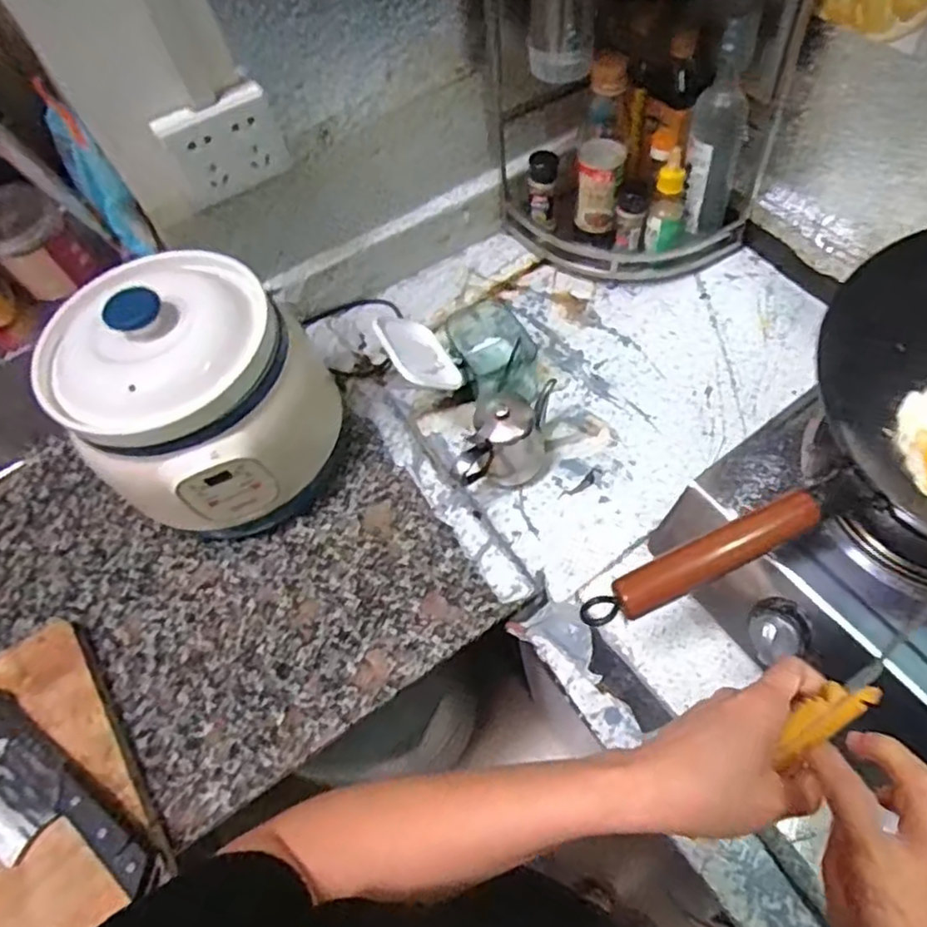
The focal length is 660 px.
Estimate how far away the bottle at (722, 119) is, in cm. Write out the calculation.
Opposite edges: (746, 4), (700, 234)
Real size ≈ 28.6 cm
Size in pixels = √((746 − 700)² + (234 − 4)²) = 235 px
Distance = focal length × real size ÷ size in pixels = 660 × 28.6 ÷ 235 = 80.3 cm
